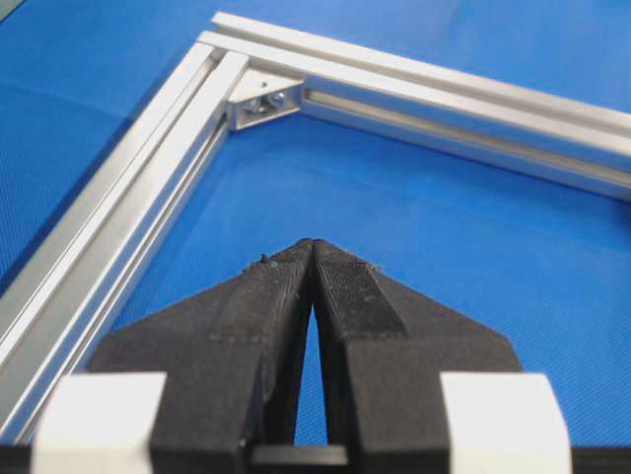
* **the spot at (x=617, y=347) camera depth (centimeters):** 25.0
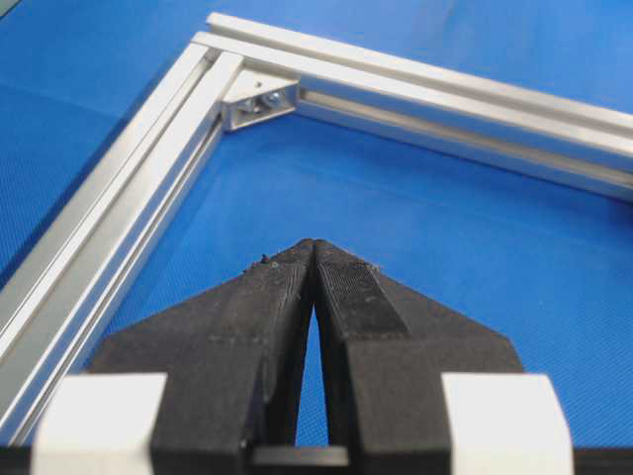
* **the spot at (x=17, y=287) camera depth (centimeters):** 21.3
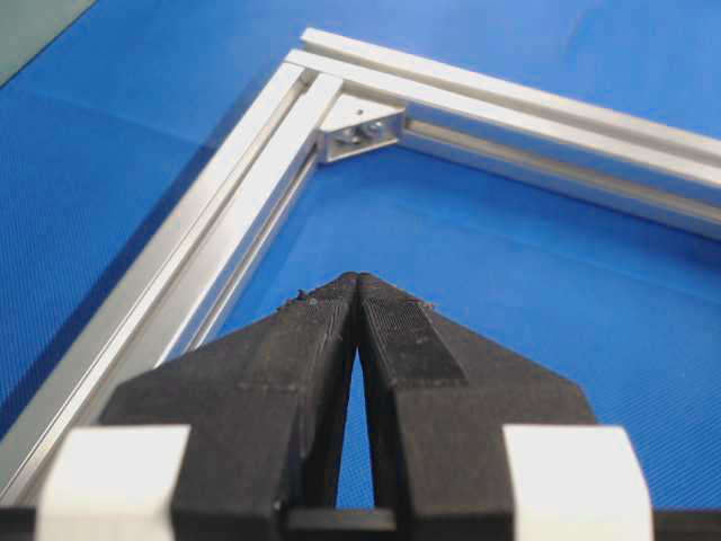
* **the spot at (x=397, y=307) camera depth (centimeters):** 12.1
